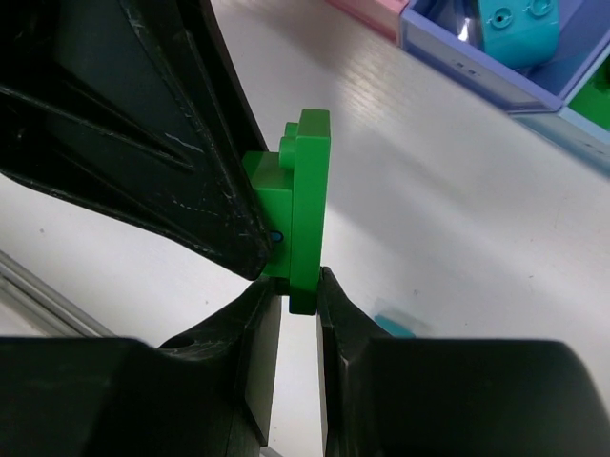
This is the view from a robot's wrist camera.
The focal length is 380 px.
Seen from the camera, the blue-violet bin seen at (477,62) lies at a depth of 15 centimeters.
How much farther the spot at pixel (223,285) is than the light blue bin seen at (586,124) from the camera: 14 centimeters.
The spot at pixel (494,300) is farther from the camera than the spot at pixel (469,74) by 6 centimeters.
